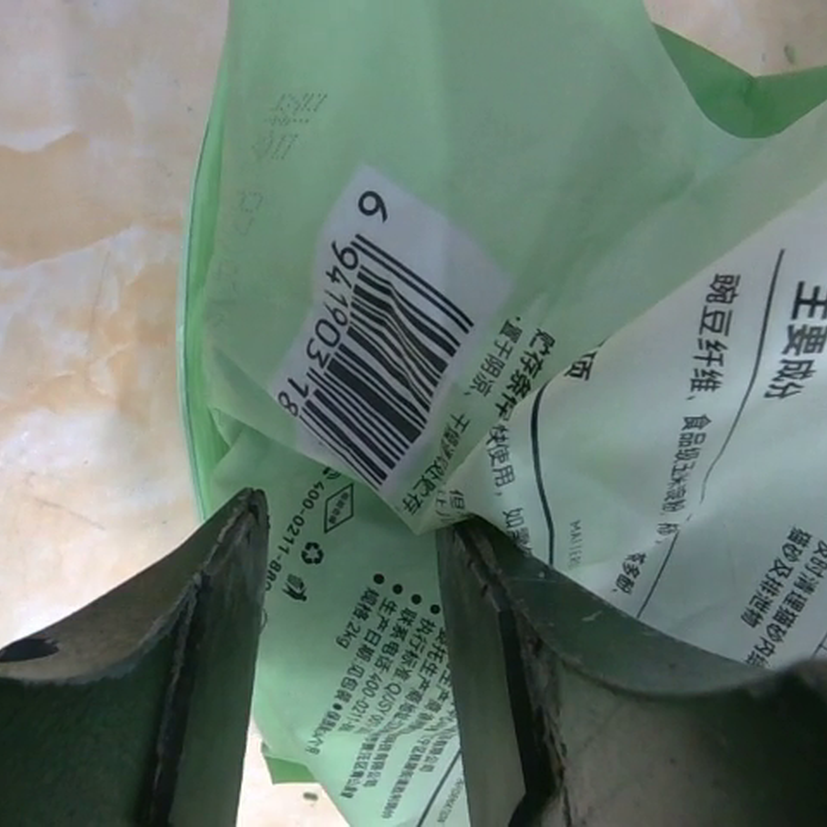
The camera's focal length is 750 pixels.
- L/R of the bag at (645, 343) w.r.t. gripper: right
